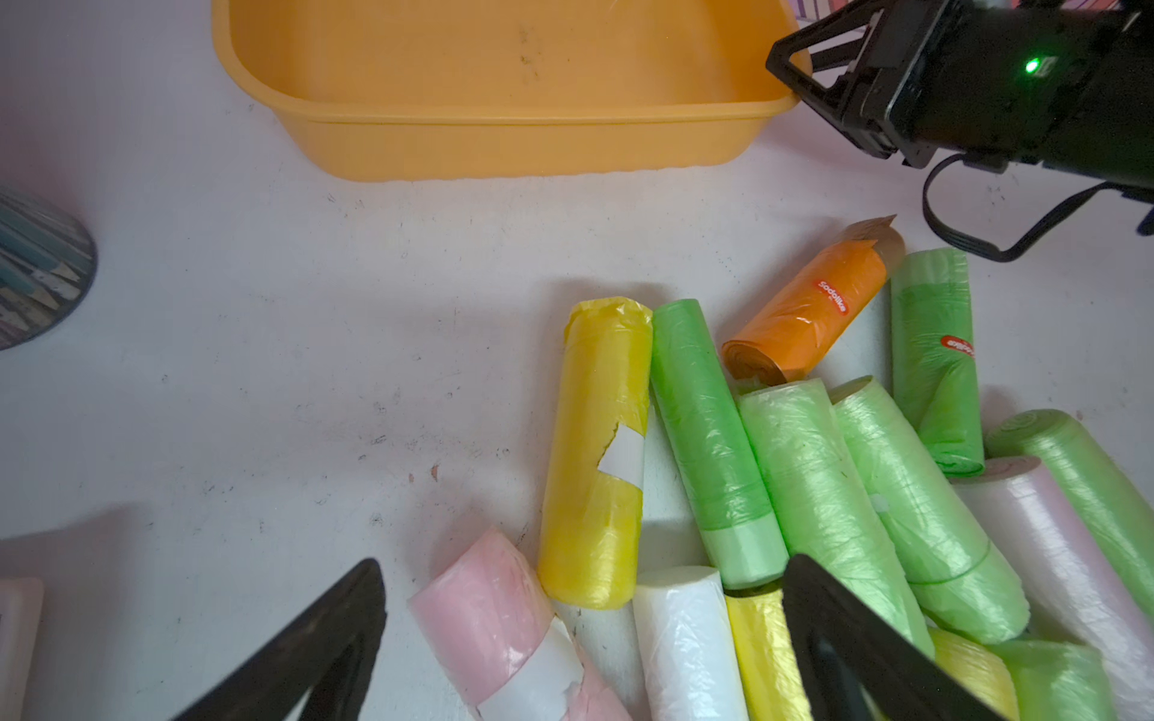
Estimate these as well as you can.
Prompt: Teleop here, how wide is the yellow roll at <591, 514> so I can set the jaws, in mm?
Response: Something like 45 mm.

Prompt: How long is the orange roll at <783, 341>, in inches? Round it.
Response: Around 6 in, longest side.

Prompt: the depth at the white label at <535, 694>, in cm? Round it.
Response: I'd estimate 16 cm.

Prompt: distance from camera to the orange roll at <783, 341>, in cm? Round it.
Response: Looks like 24 cm.

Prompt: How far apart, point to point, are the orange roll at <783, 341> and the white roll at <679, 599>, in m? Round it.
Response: approx 0.14 m

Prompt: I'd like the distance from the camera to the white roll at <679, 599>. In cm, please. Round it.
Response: The white roll at <679, 599> sits about 19 cm away.

